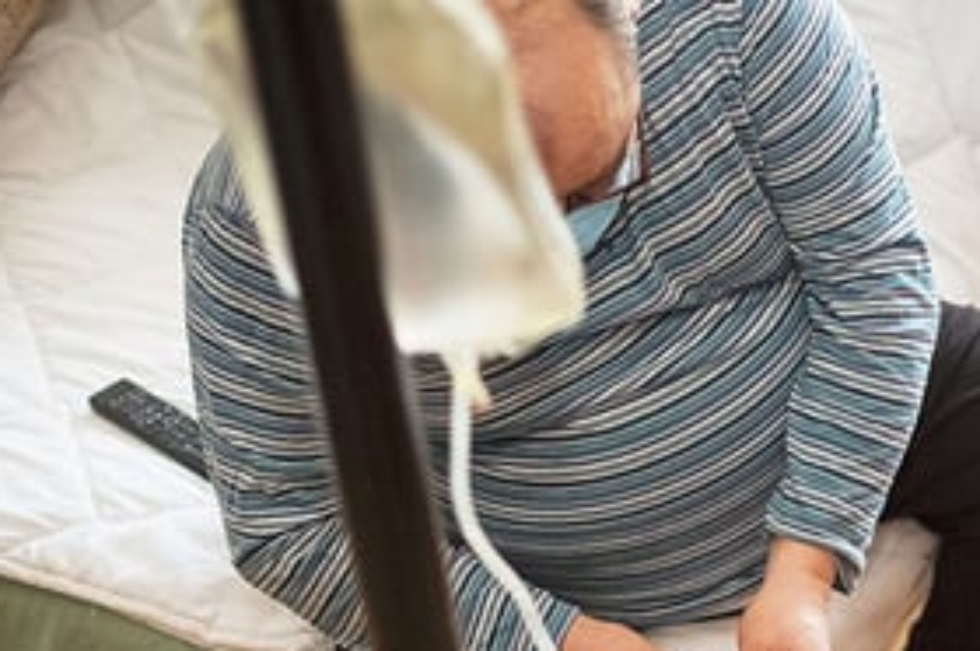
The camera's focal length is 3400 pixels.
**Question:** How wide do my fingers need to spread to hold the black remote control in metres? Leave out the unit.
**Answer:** 0.04

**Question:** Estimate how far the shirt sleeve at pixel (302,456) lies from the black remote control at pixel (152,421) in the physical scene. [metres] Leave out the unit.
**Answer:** 0.46

